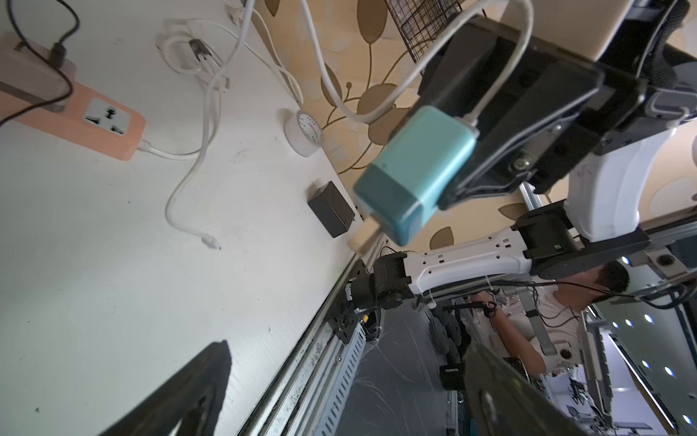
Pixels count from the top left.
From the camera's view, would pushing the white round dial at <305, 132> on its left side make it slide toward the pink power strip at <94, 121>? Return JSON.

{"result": "no"}

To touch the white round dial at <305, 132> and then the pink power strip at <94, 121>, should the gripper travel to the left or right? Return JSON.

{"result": "left"}

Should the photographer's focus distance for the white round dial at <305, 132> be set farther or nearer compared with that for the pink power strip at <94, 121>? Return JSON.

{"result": "farther"}

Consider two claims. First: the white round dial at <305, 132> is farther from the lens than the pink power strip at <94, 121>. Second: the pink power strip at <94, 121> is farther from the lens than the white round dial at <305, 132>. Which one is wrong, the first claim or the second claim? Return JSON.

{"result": "the second claim"}

